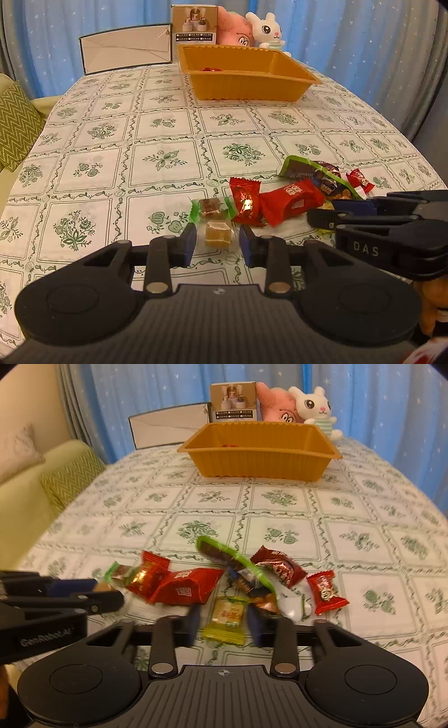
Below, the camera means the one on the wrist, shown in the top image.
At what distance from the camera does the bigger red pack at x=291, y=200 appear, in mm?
About 184 mm from the camera.

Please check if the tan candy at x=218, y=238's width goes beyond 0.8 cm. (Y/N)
Y

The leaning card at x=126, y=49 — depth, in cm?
47.0 cm.

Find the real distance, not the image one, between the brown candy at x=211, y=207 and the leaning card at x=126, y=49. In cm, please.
54.6 cm or so.

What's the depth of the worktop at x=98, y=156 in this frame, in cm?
Its depth is about 24.5 cm.

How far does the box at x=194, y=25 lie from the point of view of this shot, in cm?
About 48.8 cm from the camera.

